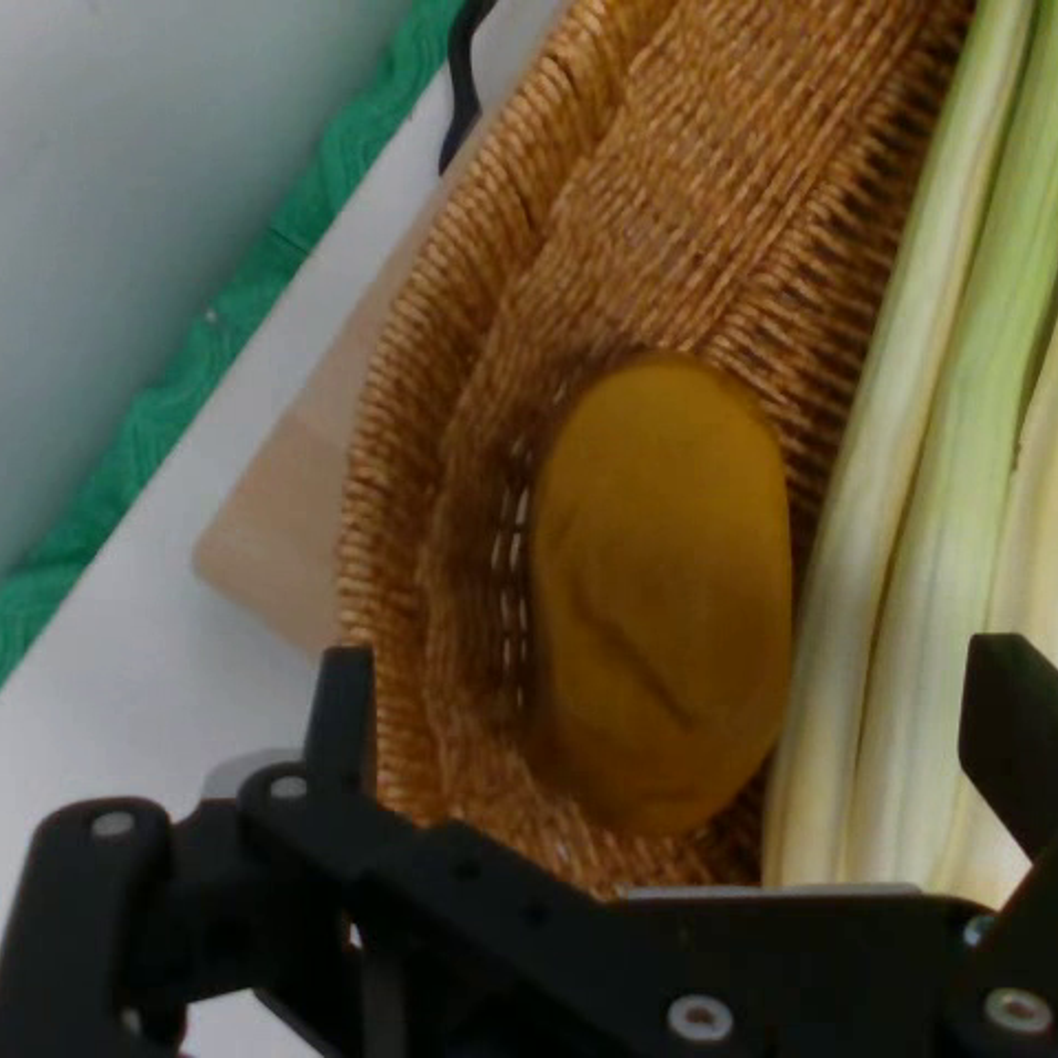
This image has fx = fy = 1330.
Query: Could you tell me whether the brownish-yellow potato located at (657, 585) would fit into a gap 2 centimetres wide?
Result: no
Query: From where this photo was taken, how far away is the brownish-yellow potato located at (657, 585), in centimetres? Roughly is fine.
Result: It's about 24 centimetres away.
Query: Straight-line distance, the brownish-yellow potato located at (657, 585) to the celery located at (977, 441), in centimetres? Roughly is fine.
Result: Close to 7 centimetres.
